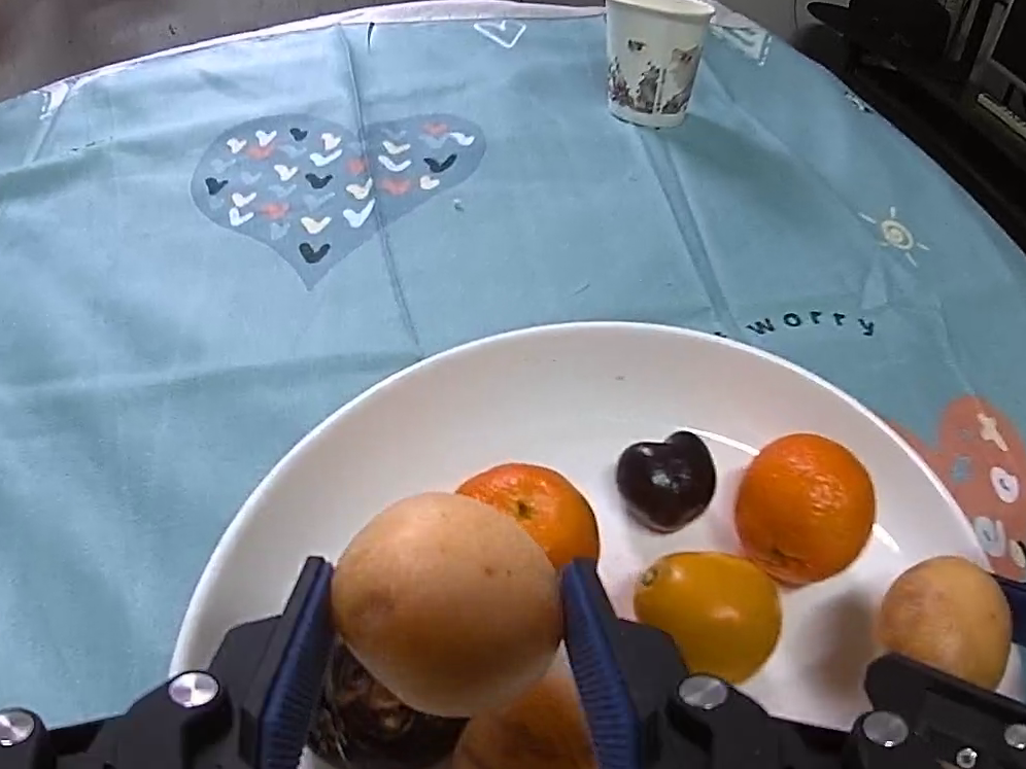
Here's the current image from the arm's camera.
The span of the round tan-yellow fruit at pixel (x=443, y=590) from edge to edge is 4.2 cm.
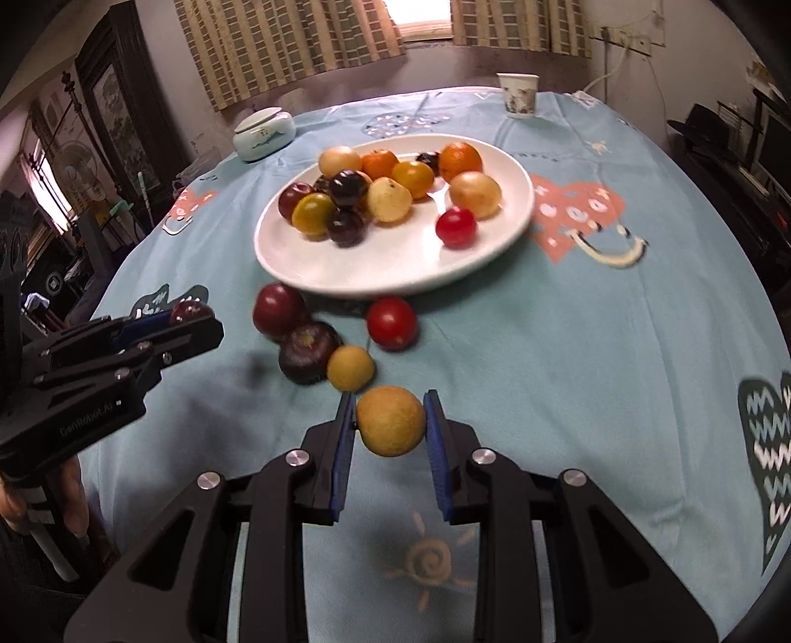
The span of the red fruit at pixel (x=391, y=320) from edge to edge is 3.1 cm.
